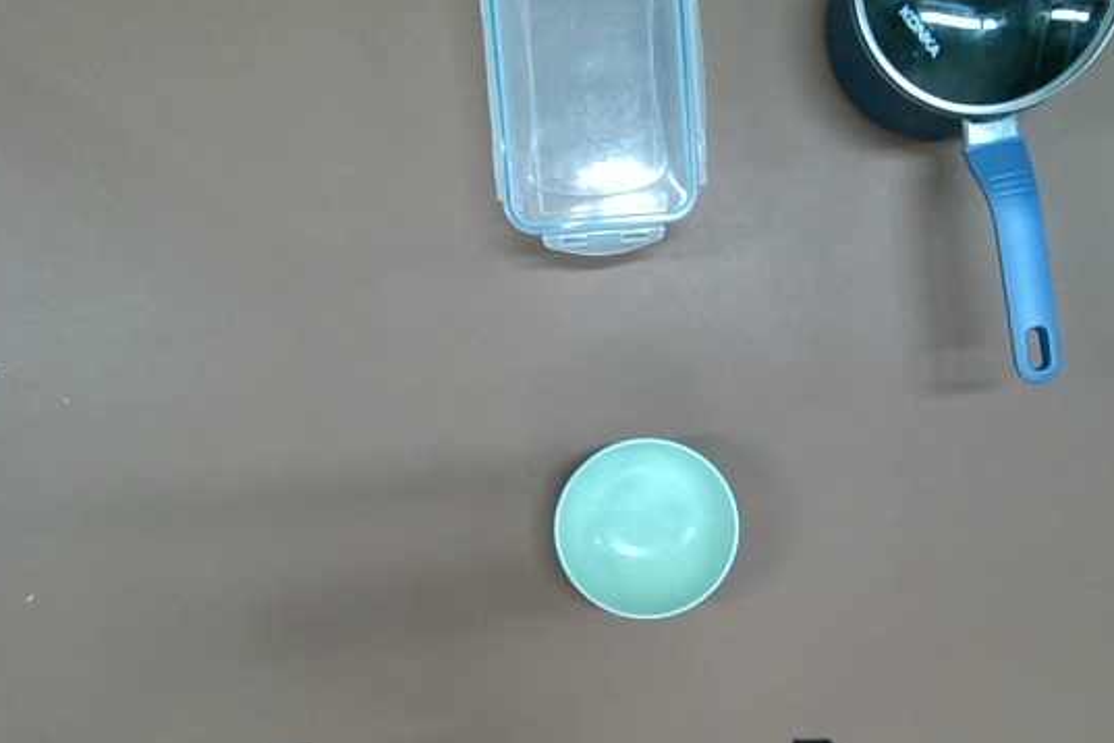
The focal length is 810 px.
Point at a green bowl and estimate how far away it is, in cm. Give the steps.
Pixel: (648, 532)
Edges: (554, 528), (739, 528)
Size in the image = 739 − 554 = 185 px
Real size ≈ 13.9 cm
Distance = focal length × real size / size in the image = 810 × 13.9 / 185 = 60.9 cm
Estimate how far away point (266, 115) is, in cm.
59.2
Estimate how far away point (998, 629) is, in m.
0.645
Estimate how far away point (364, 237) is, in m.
0.605
